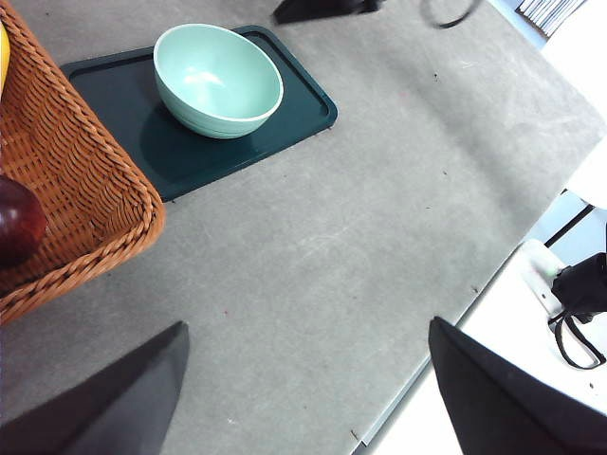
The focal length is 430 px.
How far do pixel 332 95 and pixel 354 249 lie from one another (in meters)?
0.218

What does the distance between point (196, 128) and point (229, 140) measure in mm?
44

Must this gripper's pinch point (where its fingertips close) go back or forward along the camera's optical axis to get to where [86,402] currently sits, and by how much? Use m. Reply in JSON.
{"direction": "back", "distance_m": 0.043}

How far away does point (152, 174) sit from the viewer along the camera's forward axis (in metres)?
0.381

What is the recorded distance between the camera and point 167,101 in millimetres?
391

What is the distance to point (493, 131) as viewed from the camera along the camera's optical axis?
65.4cm

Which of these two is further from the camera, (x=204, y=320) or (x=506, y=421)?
(x=204, y=320)

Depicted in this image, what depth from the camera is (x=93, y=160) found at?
316 mm

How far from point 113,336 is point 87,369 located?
26 mm

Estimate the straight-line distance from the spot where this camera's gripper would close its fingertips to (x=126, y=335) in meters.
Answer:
0.239

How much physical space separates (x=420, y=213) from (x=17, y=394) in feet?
1.335

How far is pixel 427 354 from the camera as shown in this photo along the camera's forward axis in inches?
16.23

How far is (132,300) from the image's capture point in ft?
1.074

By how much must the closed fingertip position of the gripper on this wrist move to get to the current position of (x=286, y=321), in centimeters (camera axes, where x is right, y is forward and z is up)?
(-2.1, 24.6, -5.1)

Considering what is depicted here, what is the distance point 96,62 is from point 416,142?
37.8 centimetres

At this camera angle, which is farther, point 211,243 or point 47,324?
point 211,243

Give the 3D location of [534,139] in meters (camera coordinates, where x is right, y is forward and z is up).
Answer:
(0.357, 0.691, 0.141)

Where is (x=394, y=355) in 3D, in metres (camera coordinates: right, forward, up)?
(0.076, 0.396, -0.118)

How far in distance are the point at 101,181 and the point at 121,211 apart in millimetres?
29

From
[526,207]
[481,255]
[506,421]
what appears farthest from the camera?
[526,207]

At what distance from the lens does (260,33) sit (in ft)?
1.755

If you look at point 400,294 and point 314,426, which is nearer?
point 314,426

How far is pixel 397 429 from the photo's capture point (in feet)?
1.190

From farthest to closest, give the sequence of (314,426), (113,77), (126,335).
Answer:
(113,77) > (314,426) > (126,335)

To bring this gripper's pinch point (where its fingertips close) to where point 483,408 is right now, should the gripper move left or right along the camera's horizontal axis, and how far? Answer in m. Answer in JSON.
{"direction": "right", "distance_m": 0.035}

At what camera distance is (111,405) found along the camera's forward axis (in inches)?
3.26

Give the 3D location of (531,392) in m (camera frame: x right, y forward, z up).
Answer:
(0.042, 0.081, -0.031)
